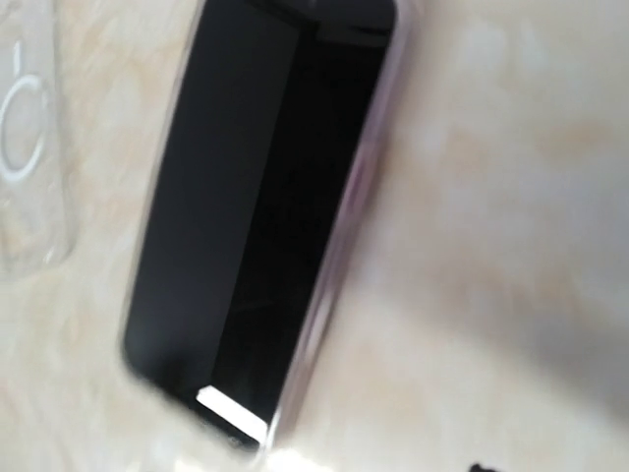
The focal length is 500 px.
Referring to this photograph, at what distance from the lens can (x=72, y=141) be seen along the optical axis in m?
0.208

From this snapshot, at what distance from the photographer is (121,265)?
0.624 feet

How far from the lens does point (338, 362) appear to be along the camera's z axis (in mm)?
143

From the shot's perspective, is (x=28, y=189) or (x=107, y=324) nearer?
(x=107, y=324)

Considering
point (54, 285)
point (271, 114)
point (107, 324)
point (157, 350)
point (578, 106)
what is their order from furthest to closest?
point (54, 285) > point (107, 324) > point (157, 350) > point (271, 114) > point (578, 106)

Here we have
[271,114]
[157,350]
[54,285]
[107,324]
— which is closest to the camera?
[271,114]

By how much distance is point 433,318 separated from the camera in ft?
0.421

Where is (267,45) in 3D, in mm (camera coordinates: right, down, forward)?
(-12, -56, 143)

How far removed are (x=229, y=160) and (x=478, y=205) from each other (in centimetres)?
7.4

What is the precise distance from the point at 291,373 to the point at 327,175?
0.058m

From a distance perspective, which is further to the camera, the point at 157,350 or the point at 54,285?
the point at 54,285

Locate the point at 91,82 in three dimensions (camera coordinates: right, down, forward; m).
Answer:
(-0.094, -0.066, 0.200)

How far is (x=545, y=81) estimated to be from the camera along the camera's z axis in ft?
0.367

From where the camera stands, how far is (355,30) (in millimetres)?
131

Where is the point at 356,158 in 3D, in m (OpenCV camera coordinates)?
(0.012, -0.021, 0.133)

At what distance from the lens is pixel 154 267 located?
0.168 metres

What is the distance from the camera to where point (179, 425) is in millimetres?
176

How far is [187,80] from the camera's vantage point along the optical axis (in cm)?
16.0

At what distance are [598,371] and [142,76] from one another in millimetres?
179

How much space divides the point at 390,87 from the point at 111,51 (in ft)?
0.415

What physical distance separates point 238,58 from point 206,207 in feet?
0.155

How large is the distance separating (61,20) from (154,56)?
0.079 m

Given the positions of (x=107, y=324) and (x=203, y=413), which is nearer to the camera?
(x=203, y=413)
